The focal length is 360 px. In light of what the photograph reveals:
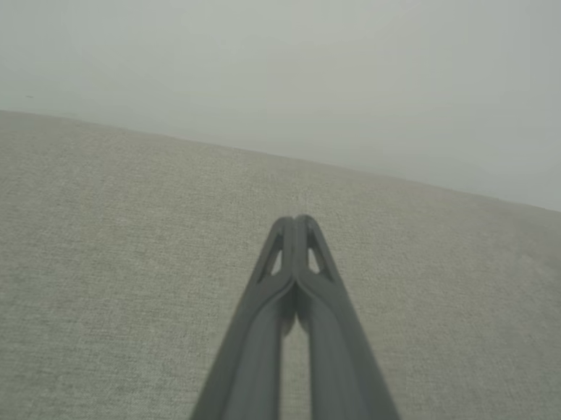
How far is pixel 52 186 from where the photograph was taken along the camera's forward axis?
30.8 cm

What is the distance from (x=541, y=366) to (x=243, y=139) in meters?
0.551

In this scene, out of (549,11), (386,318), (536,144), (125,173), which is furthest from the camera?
(536,144)

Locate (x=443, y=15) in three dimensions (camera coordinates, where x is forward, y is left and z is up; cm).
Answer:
(54.1, -26.3, 31.6)

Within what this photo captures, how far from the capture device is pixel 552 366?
0.245 meters

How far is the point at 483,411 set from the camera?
209 millimetres

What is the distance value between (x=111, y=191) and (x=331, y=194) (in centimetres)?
21.3

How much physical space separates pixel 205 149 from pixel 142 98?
26.1 centimetres

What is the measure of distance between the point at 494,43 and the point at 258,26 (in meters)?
0.399

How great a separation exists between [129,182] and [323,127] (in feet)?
1.324

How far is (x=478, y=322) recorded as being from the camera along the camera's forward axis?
267 mm

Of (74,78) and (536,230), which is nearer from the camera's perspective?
(536,230)

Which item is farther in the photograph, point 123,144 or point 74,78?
point 74,78

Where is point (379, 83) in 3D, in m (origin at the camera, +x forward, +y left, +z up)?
(0.604, -0.173, 0.223)

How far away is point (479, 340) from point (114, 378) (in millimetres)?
241

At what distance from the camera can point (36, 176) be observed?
31.4 cm

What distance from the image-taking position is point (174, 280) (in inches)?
9.72

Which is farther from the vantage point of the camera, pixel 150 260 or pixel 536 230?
pixel 536 230

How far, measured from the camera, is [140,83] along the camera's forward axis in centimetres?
60.9

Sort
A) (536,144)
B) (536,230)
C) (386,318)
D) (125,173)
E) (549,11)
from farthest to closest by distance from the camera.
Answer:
(536,144) → (549,11) → (536,230) → (125,173) → (386,318)

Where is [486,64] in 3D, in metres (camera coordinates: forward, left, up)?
(0.583, -0.360, 0.256)

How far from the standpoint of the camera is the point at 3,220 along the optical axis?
0.867 ft

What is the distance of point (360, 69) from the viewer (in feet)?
1.935
